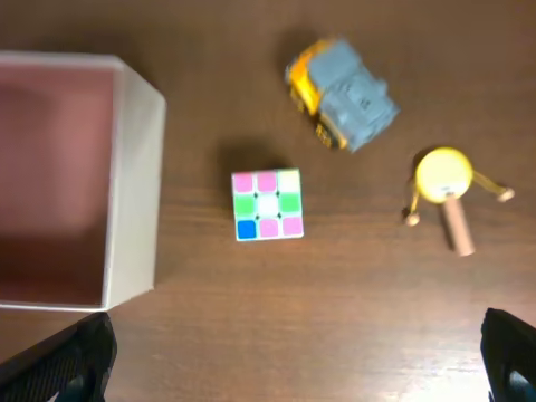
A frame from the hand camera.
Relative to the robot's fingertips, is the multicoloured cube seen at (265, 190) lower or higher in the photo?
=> The multicoloured cube seen at (265, 190) is higher in the photo.
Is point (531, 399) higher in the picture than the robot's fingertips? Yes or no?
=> No.
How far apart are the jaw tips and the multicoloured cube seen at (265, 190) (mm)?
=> 214 millimeters.
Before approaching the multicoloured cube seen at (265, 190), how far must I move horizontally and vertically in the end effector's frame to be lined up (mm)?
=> The sideways and vertical offset from the gripper's axis to the multicoloured cube seen at (265, 190) is 21 millimeters to the left and 48 millimeters down.
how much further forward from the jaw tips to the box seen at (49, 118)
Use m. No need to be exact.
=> I'd say 0.29 meters.
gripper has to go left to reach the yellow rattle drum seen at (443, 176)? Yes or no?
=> no
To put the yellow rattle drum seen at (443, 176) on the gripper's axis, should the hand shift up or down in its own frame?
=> In the tool frame, the vertical direction toward the yellow rattle drum seen at (443, 176) is down.
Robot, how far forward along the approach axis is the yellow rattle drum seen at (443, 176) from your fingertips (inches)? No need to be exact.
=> 10 inches along the approach axis.
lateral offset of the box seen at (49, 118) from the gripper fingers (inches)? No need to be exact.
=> For the box seen at (49, 118): 10 inches to the left.
